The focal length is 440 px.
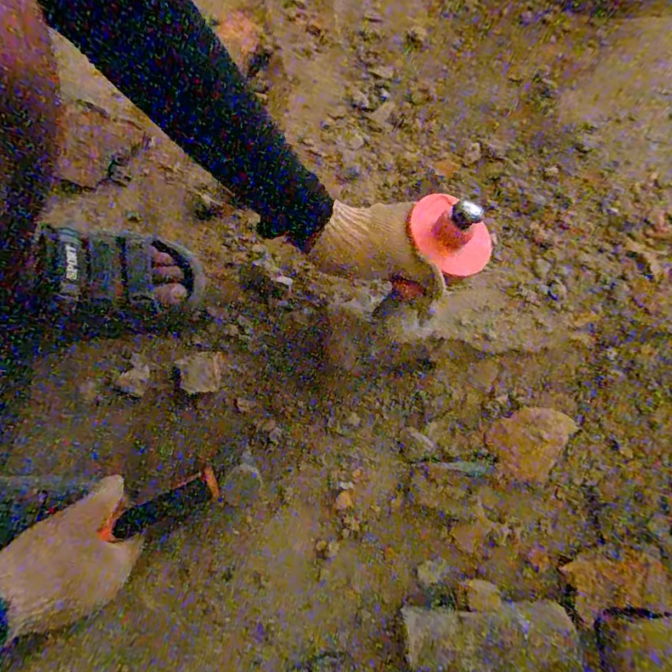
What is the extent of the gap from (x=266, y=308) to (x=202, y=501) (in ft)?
0.75

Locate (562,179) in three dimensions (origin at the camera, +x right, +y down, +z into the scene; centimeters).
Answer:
(30.2, -20.9, 60.0)

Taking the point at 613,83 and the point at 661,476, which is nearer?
the point at 661,476

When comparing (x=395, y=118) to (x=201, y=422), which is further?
(x=395, y=118)

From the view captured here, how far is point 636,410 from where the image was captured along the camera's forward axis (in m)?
0.52

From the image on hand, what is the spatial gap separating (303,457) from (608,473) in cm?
33.9

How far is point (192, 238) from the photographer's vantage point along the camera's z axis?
0.56 meters

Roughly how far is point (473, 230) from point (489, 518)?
30.7 centimetres

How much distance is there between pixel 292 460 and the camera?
490mm

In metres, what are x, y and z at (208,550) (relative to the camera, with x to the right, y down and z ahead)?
(-0.135, 0.227, 0.462)

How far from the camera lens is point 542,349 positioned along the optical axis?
510 mm

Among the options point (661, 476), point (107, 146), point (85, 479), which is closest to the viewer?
point (85, 479)

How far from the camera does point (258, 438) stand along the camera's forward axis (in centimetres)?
49.1

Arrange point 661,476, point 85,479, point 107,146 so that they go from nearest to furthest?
point 85,479 < point 661,476 < point 107,146

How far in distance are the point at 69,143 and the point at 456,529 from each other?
642 mm

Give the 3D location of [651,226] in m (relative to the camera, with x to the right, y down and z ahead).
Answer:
(0.404, -0.140, 0.579)

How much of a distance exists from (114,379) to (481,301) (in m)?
0.43

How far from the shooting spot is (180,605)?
17.17 inches

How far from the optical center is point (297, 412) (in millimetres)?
501

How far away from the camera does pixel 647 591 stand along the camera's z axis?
0.45m

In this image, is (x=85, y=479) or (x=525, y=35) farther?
(x=525, y=35)

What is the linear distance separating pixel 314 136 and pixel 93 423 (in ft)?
1.43

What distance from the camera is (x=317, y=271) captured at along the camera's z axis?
0.52m
